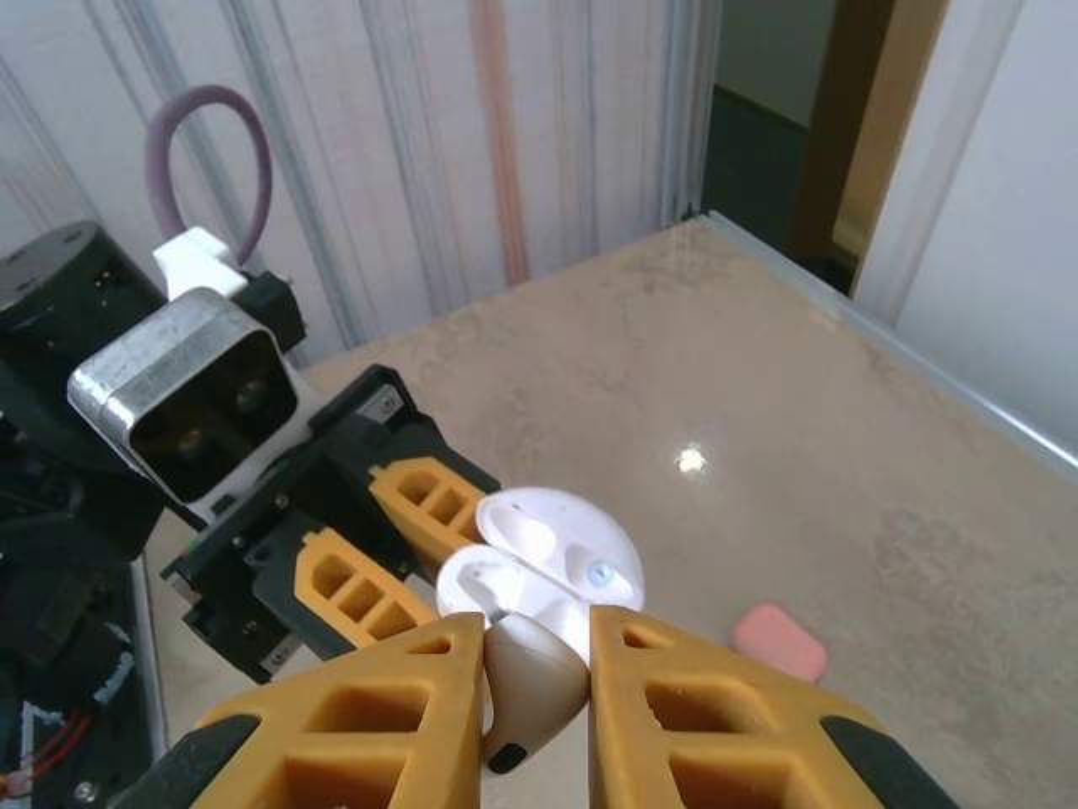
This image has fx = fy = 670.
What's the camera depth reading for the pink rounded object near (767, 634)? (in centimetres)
Close to 45.7cm.
